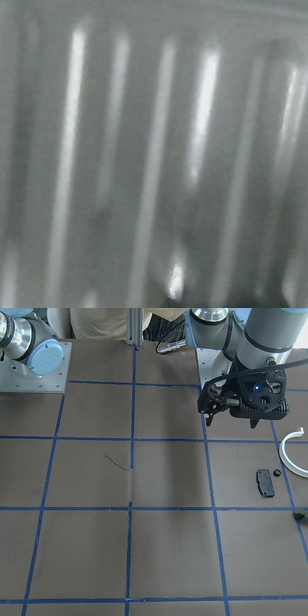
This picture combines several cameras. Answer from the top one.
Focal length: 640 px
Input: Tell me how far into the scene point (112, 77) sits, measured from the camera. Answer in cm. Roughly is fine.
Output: 14
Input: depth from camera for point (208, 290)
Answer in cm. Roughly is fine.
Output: 16
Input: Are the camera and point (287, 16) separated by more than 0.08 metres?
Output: yes
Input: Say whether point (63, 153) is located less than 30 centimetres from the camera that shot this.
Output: yes
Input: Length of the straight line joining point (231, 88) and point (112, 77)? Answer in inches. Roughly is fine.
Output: 1
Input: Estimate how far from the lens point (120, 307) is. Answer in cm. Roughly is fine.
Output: 16
